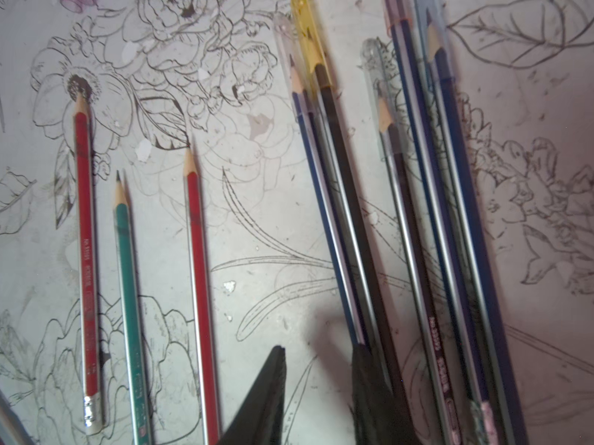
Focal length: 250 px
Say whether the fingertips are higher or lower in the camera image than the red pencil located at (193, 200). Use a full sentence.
In the camera image, the fingertips appear lower than the red pencil located at (193, 200).
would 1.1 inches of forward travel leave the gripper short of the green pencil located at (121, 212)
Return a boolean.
true
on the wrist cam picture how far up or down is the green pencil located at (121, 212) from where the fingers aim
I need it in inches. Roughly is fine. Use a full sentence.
Relative to where the jaws point in the wrist view, the green pencil located at (121, 212) is 1 inch up.
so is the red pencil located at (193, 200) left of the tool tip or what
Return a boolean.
true
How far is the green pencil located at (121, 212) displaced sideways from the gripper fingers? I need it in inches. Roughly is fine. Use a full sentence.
Relative to the jaws, the side-to-side position of the green pencil located at (121, 212) is 4 inches to the left.
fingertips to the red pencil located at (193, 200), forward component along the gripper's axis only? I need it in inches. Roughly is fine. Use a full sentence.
The approach depth from the fingertips to the red pencil located at (193, 200) is about 2 inches.
